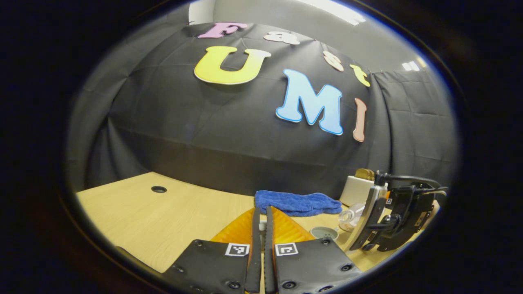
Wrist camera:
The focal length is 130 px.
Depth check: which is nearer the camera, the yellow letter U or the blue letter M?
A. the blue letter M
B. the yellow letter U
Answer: B. the yellow letter U
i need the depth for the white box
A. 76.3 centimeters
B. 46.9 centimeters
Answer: B. 46.9 centimeters
